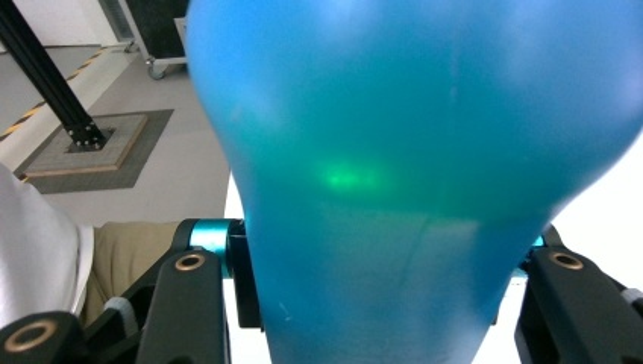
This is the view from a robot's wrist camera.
### The blue bottle @ 408,152 or pixel 193,187, which one's closer? Return JSON.
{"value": "blue bottle @ 408,152"}

### Pixel 72,181 or pixel 144,90, which one's closer? Return JSON.
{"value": "pixel 72,181"}

### Pixel 119,213 or pixel 97,25, which one's closer? Return JSON.
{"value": "pixel 119,213"}

### Pixel 55,305 or pixel 103,234, which one's closer? Return JSON.
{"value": "pixel 55,305"}

### Straight-line distance, pixel 103,234 to the blue bottle @ 408,152? Give it in m. Return JSON.
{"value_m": 0.51}

### Please compute the straight-line distance between pixel 55,305 and pixel 119,213. Give it in m. Return JSON.
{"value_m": 1.01}

